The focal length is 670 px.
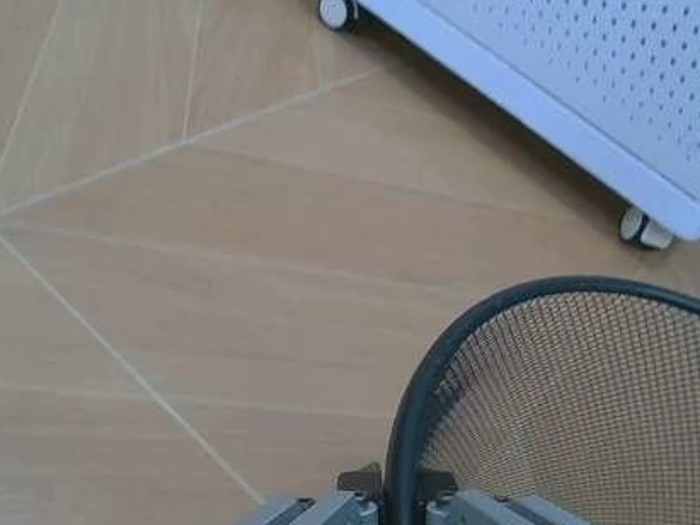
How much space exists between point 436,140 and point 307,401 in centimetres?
40.1

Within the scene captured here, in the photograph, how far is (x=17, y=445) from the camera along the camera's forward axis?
1.311 ft

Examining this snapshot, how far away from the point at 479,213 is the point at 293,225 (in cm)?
21.6

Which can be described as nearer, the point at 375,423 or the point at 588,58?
the point at 375,423

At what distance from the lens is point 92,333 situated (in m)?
0.470

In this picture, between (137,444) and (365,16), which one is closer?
(137,444)

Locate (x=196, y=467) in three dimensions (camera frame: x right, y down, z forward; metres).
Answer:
(-0.100, 0.133, 0.426)

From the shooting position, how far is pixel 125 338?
1.561 ft

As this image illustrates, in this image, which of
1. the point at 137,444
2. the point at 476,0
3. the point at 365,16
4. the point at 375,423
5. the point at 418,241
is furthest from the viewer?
the point at 365,16

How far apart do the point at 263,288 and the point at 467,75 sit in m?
0.377

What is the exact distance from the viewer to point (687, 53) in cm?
62.7

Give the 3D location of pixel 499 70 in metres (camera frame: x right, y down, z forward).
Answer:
(0.162, -0.206, 0.746)

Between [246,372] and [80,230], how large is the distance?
0.174m

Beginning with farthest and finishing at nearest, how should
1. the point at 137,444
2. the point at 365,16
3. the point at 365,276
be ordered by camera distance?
the point at 365,16 > the point at 365,276 > the point at 137,444

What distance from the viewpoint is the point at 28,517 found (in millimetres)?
373

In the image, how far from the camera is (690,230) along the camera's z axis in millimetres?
688

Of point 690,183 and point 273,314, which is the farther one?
point 690,183

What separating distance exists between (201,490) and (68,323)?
0.503 feet

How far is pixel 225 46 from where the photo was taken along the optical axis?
77.1 cm

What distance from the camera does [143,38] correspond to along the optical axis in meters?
0.730

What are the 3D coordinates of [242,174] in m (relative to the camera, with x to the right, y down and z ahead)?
(-0.100, -0.080, 0.635)

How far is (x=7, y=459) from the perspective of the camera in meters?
0.392

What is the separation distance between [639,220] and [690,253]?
0.349 feet
